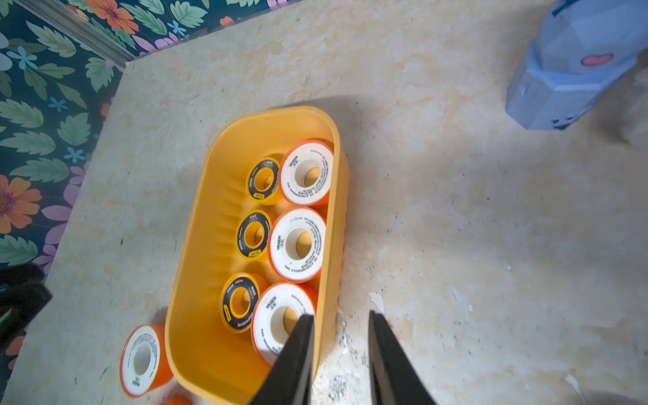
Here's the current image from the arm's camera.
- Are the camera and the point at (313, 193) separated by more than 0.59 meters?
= nope
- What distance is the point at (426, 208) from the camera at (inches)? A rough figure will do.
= 9
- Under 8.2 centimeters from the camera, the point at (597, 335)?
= nope
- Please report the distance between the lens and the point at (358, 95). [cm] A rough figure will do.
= 28
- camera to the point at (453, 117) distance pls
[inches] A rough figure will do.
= 9
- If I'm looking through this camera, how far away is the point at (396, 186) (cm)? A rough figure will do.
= 23
